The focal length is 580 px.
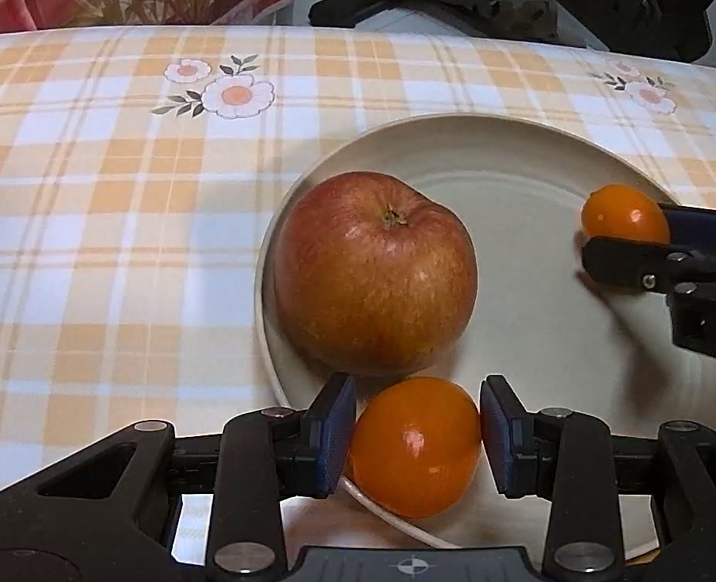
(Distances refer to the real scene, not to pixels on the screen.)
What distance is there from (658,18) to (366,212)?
106.4cm

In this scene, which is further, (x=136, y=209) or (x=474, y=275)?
(x=136, y=209)

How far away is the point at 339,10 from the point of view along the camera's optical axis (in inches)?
47.92

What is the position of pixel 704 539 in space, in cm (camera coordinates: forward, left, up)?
(5.7, -4.2, -3.2)

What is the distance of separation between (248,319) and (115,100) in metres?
0.156

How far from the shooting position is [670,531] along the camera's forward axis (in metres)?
0.074

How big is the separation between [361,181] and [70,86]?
214 mm

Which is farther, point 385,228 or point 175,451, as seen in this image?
point 385,228

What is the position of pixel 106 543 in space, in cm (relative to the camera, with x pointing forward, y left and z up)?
(6.3, 3.2, -3.2)

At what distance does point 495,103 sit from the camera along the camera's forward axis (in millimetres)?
308

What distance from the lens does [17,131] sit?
25.7cm

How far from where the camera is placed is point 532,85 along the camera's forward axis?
32.6 cm

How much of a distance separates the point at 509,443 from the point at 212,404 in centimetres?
11.4

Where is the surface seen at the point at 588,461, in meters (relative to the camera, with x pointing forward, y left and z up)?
(0.083, -0.036, -0.028)

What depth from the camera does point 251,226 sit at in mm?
238

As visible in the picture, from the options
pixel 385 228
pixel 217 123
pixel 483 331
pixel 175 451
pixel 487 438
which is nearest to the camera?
pixel 175 451

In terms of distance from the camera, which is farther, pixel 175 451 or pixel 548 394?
pixel 548 394

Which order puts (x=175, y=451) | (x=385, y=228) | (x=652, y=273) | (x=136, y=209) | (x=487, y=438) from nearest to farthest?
(x=175, y=451) → (x=487, y=438) → (x=385, y=228) → (x=652, y=273) → (x=136, y=209)

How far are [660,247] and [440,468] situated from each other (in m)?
0.116

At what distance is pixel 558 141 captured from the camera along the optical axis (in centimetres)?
25.3

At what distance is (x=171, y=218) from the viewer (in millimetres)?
236

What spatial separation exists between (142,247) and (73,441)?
3.34 inches

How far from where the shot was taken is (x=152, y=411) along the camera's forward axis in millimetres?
187
